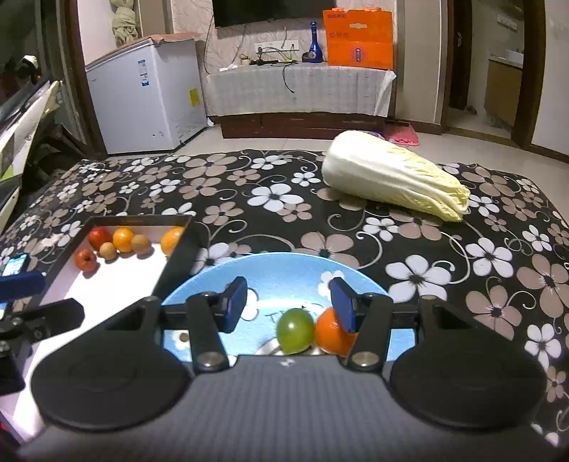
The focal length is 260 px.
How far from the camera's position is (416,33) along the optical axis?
1.387 m

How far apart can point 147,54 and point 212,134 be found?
859 mm

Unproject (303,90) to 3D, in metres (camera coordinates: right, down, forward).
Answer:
(0.094, -0.807, 1.524)

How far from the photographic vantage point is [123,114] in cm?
163.0

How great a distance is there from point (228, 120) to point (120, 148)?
0.976 m

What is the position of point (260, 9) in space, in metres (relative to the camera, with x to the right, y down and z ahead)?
(-0.212, -1.564, 1.508)

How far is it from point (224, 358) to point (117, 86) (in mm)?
2163

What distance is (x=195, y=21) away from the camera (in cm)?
164.8

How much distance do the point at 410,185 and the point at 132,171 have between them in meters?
0.538

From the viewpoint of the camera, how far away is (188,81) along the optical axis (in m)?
1.762

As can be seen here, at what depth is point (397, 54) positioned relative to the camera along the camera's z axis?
5.029 ft

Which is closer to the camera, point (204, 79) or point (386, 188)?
point (386, 188)

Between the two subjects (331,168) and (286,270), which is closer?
(286,270)

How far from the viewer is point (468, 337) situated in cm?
5.5

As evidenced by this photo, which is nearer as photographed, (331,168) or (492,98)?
(331,168)

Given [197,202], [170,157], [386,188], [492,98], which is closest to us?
[386,188]

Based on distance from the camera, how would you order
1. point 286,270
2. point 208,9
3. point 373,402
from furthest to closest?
point 208,9 → point 286,270 → point 373,402

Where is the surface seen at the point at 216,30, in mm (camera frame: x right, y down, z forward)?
(-588, -1530, 1687)

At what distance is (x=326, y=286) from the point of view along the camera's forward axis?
223 mm

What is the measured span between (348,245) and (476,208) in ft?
0.720

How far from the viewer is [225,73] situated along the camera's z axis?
1.539 meters

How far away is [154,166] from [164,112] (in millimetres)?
1364

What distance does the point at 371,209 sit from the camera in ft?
1.103
